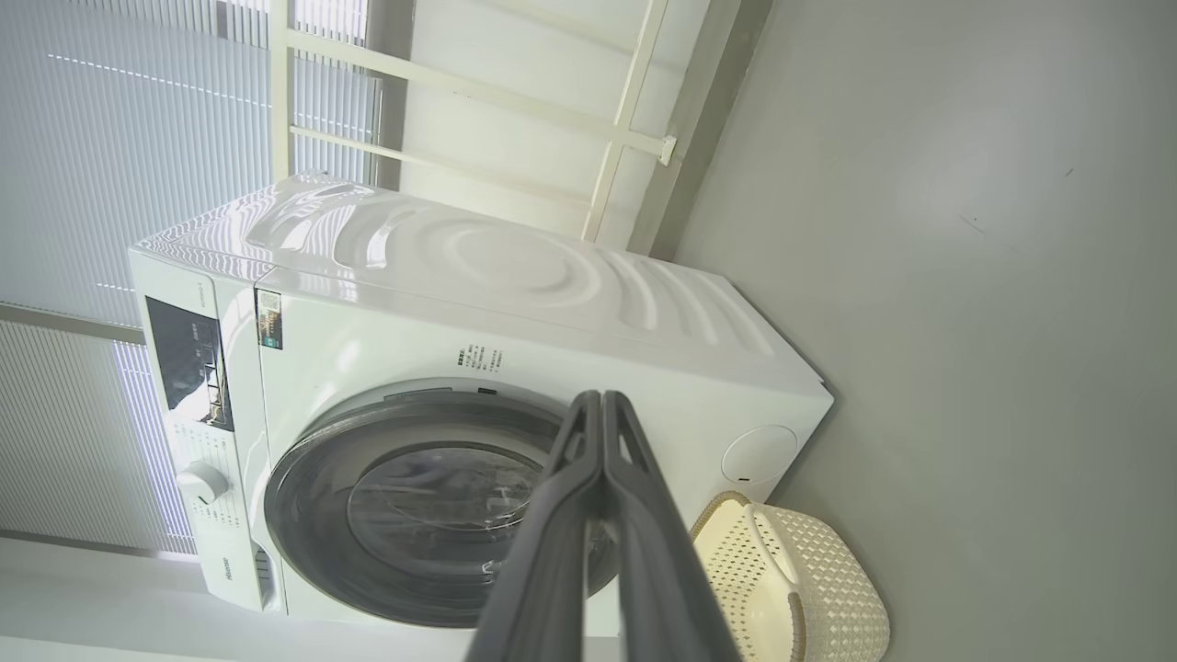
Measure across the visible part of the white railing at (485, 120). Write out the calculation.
True size: about 82.8 cm
Edges: (271, 120), (631, 120)
Size in the image = 631 - 271 = 360 px
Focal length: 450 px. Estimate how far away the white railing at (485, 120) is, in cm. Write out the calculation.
Depth = focal length * true size / size in the image = 450 * 82.8 / 360 = 103.5 cm
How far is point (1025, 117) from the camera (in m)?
0.41
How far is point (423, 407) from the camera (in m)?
0.45
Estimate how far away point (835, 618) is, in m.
0.41
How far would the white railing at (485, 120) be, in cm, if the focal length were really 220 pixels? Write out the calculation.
Depth = focal length * true size / size in the image = 220 * 82.8 / 360 = 50.6 cm
